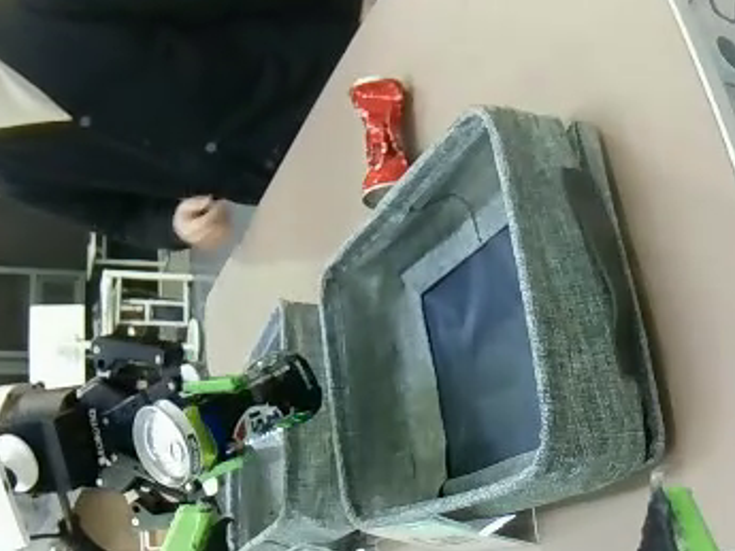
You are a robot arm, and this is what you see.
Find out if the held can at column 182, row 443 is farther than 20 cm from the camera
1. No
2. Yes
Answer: 2.
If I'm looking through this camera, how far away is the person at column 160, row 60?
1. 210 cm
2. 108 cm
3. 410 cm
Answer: 2.
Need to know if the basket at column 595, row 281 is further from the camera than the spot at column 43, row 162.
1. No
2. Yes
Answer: 1.
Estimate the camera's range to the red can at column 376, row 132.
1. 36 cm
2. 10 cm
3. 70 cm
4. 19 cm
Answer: 3.
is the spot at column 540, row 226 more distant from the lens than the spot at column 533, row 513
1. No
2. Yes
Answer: 1.
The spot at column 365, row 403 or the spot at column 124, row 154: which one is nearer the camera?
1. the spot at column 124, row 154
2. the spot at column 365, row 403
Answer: 2.
